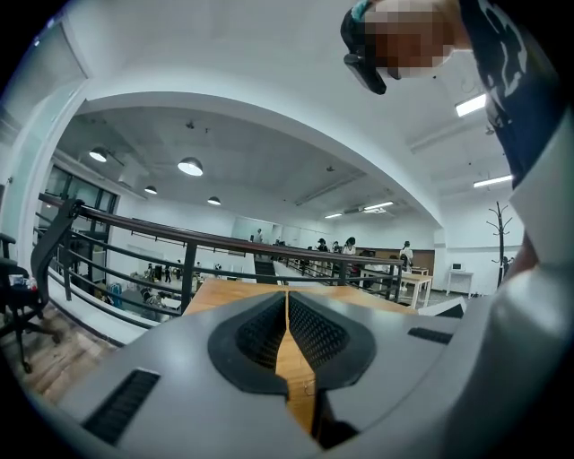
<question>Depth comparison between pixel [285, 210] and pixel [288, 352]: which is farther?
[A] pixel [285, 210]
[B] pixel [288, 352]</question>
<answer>[A] pixel [285, 210]</answer>
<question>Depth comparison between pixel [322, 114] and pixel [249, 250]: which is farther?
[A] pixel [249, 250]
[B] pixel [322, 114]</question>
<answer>[B] pixel [322, 114]</answer>
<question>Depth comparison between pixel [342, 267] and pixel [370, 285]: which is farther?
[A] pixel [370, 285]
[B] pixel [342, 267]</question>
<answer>[A] pixel [370, 285]</answer>
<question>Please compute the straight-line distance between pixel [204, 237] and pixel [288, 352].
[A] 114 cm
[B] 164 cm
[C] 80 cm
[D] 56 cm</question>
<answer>[C] 80 cm</answer>
